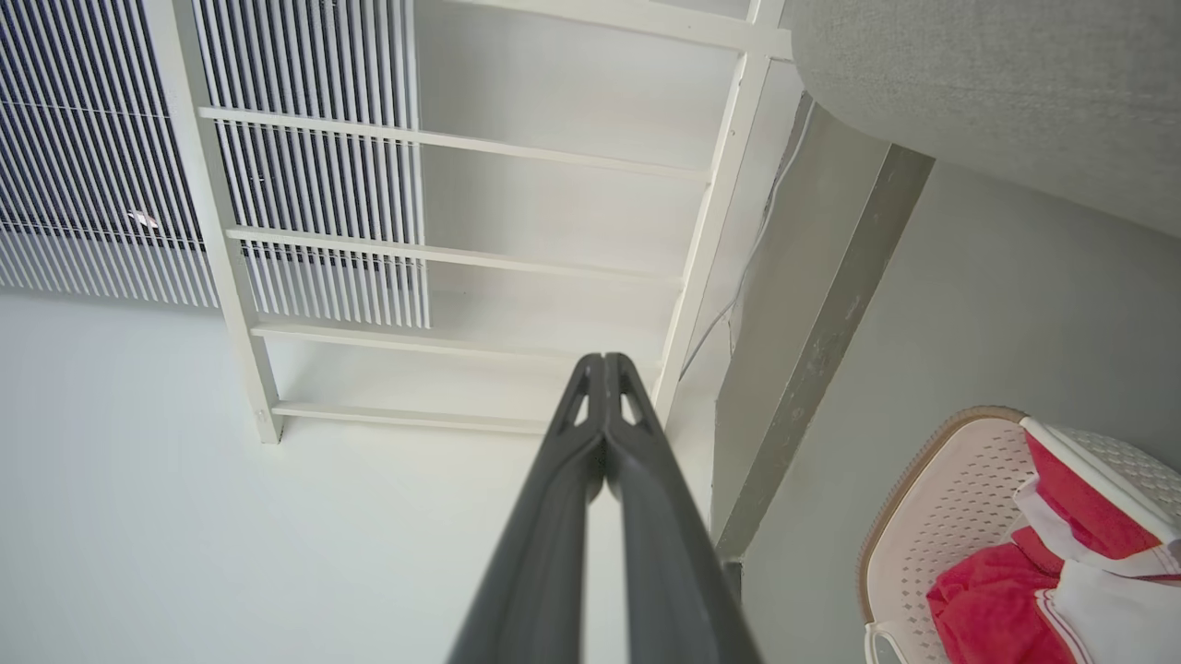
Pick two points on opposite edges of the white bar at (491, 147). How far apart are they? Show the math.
Physical size ≈ 80.1 cm
Opposite edges: (198, 110), (709, 175)
Size in the image = sqrt((709 - 198)^2 + (175 - 110)^2) = 515 px
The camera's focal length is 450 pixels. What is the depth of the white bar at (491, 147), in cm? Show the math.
Distance from the camera = focal length * physical size / size in the image = 450 * 80.1 / 515 = 70.0 cm
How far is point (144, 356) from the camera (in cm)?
96.9
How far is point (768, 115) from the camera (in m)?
0.861
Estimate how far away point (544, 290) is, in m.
1.100
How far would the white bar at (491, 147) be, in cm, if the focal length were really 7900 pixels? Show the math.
Distance from the camera = focal length * physical size / size in the image = 7900 * 80.1 / 515 = 1228.7 cm
